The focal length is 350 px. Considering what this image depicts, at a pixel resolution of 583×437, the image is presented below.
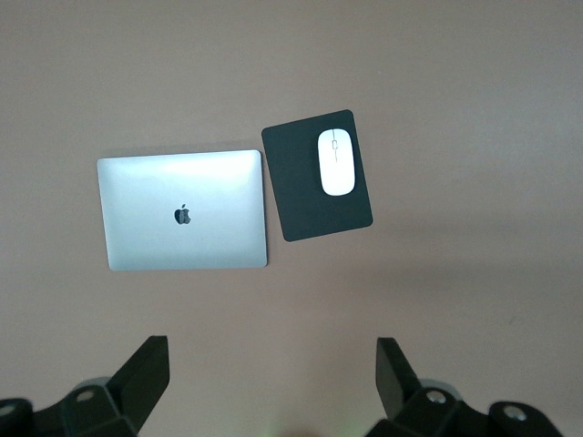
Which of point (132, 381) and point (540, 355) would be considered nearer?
point (132, 381)

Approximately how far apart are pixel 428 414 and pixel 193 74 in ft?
2.132

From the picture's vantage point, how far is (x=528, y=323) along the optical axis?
2.111ft

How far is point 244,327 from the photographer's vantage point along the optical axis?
679 mm

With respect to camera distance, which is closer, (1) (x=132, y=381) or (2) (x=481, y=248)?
(1) (x=132, y=381)

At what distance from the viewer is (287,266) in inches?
25.88

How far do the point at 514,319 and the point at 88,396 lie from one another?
0.725 meters

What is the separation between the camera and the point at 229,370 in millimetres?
692

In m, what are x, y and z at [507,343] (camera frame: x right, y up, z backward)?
(0.397, -0.226, -0.651)

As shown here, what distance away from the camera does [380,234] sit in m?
0.639

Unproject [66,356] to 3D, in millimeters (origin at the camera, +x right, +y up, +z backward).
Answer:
(-463, -272, -710)

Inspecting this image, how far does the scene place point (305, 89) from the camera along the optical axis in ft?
2.015

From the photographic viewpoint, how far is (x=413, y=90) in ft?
1.980

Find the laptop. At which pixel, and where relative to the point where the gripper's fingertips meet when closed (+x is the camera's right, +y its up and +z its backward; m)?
(185, 213), offset (-0.190, 0.079, -0.483)

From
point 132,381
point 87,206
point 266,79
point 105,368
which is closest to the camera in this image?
point 132,381

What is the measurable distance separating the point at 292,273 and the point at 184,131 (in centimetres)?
32.6

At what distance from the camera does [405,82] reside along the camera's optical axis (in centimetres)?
60.2

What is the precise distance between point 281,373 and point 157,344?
1.969 feet
